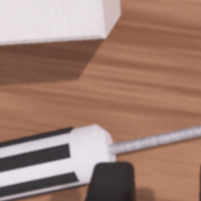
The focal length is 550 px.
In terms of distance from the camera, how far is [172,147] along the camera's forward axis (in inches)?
6.96

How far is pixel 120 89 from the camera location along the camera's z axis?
173 millimetres

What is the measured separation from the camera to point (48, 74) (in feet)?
0.57

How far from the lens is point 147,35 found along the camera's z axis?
16.6 cm

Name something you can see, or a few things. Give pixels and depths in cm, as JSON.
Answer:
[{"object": "screwdriver", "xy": [68, 158], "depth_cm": 16.4}]
